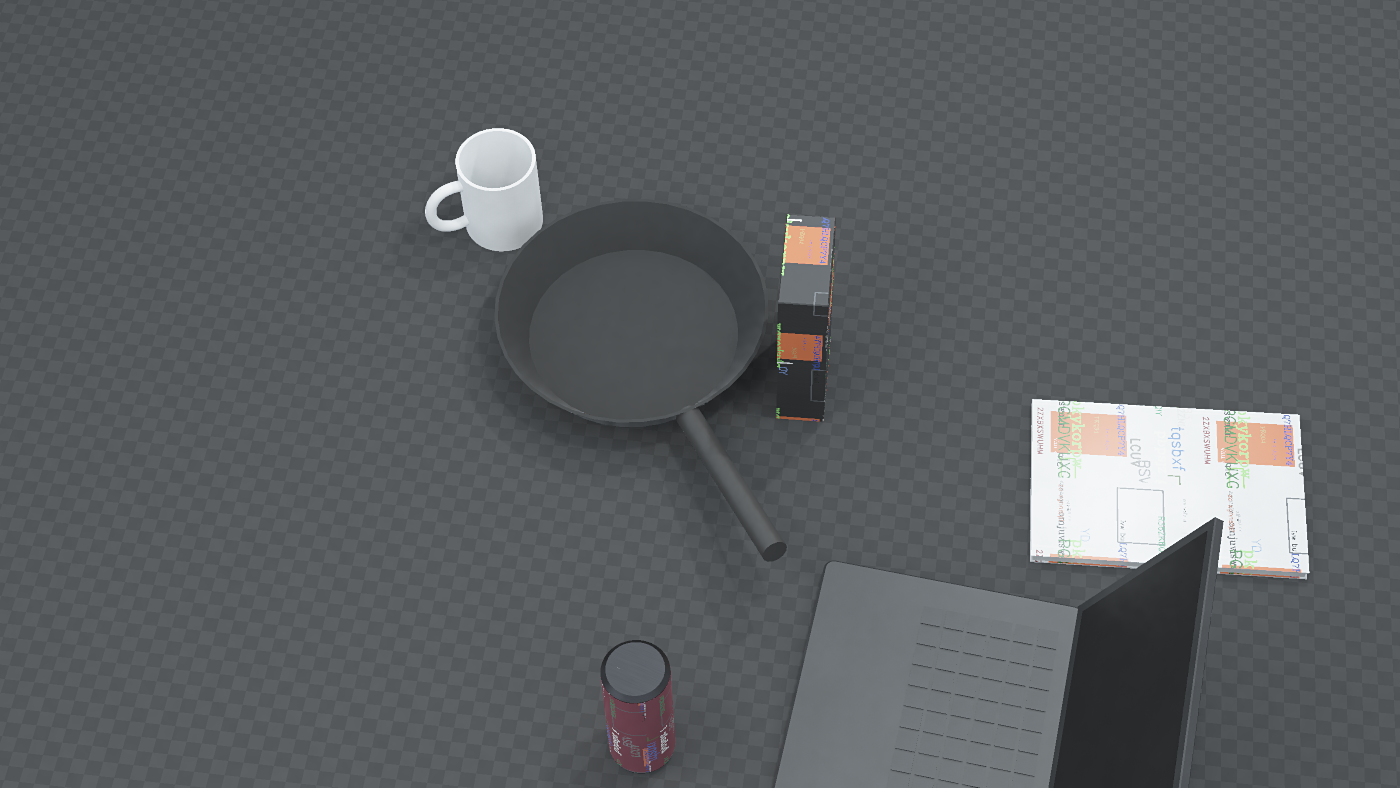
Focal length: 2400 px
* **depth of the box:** 2.0 meters
